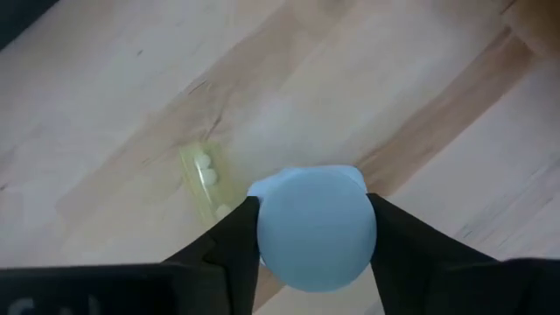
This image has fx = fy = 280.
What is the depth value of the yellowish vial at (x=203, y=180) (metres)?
approximately 0.170 m

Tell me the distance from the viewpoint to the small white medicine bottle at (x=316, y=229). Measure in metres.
approximately 0.086 m

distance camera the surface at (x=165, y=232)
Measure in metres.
approximately 0.173 m

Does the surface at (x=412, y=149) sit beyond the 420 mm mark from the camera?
no

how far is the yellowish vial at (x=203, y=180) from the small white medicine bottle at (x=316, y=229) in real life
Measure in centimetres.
approximately 10.2 cm

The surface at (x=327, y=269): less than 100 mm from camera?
yes

